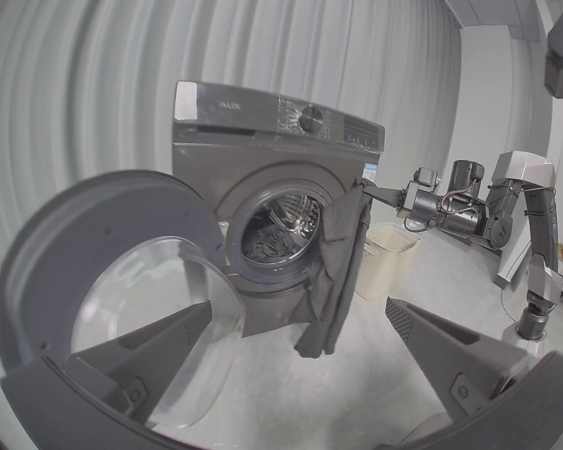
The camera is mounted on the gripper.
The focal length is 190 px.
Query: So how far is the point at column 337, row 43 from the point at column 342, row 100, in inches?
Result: The distance is about 14.3 inches.
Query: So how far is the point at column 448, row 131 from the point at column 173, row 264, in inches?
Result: The distance is about 109.8 inches.
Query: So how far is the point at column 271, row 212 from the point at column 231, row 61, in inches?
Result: The distance is about 28.3 inches.
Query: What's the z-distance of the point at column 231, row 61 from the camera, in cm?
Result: I'd estimate 63.2 centimetres.
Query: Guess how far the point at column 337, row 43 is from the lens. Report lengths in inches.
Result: The point at column 337, row 43 sits about 29.8 inches away.
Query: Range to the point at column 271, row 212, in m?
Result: Its depth is about 0.836 metres.
